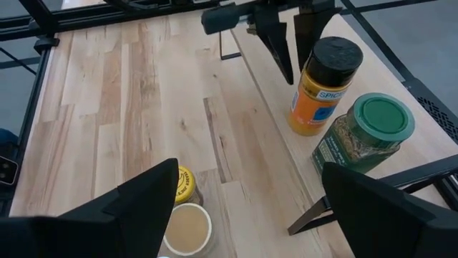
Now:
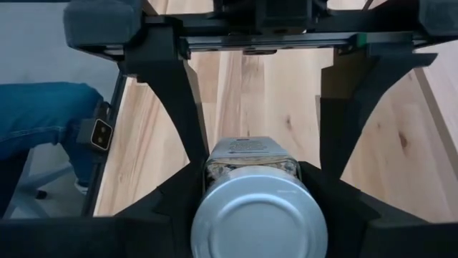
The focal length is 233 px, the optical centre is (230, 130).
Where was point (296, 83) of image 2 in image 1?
[187, 92]
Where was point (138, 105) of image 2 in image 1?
[46, 139]
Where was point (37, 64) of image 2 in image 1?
out of view
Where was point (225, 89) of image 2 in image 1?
[127, 109]
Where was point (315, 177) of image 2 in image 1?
on the gripper
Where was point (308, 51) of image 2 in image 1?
[195, 66]
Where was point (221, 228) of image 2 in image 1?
out of view
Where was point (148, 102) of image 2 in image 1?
[56, 135]
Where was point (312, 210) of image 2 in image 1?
moved
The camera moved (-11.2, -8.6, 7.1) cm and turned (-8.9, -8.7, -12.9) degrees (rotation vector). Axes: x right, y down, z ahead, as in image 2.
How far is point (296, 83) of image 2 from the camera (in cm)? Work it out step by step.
Same point in image 1: (187, 92)
Lens distortion: small
With the camera's turn undone = (187, 92) rotated by (8.9, 8.7, 12.9) degrees = (236, 50)
Parallax in x = 236 − 296 = -60 px
Pixels from centre = 236 − 230 = 6 px
Depth = (focal length × move right − pixels from centre × move ahead) / parallax = (233 × (-11.2) − 6 × 7.1) / (-60) = (-2609.6 − 42.6) / (-60) = -2652.2 / (-60) = 44.2 cm
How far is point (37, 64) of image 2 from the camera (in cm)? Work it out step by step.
Same point in image 1: out of view, so can't triangulate
Estimated depth ≈ 146.2 cm
